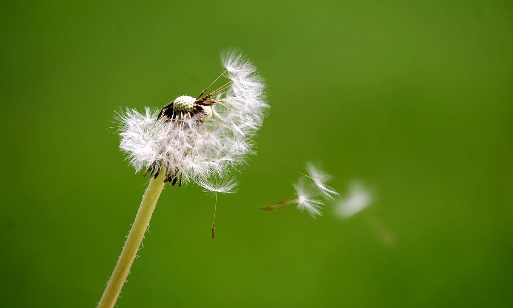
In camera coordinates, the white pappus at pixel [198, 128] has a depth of 121 millimetres.
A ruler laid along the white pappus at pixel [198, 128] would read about 36 millimetres.
